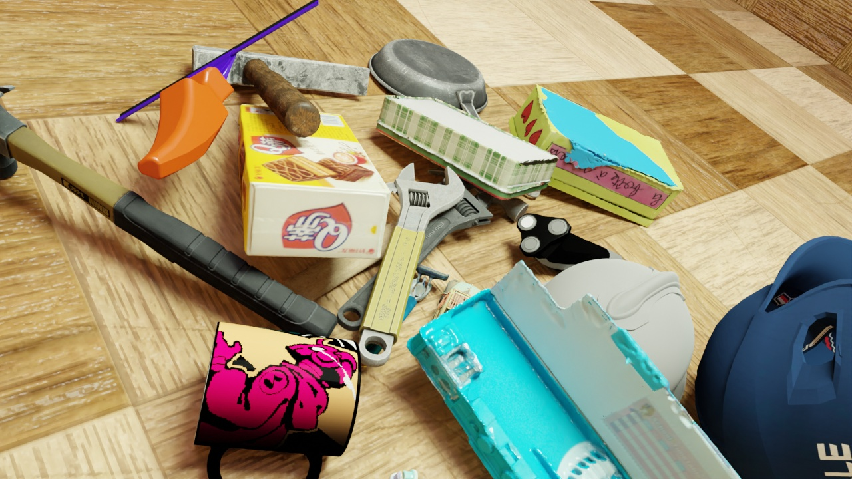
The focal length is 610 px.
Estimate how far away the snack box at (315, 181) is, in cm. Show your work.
Edges: (321, 113), (320, 257)
Physical span: about 13.3 cm
Span in pixels = sqrt((321 - 320)^2 + (257 - 113)^2) = 144 px
Depth = focal length * physical span / span in pixels = 610 * 13.3 / 144 = 56.3 cm
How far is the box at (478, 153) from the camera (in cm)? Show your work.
Edges: (381, 107), (545, 185)
Physical span: about 21.9 cm
Span in pixels = sqrt((545 - 381)^2 + (185 - 107)^2) = 182 px
Depth = focal length * physical span / span in pixels = 610 * 21.9 / 182 = 73.4 cm
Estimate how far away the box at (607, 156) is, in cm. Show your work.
Edges: (509, 119), (675, 196)
Physical span: about 24.9 cm
Span in pixels = sqrt((675 - 509)^2 + (196 - 119)^2) = 183 px
Depth = focal length * physical span / span in pixels = 610 * 24.9 / 183 = 83.0 cm
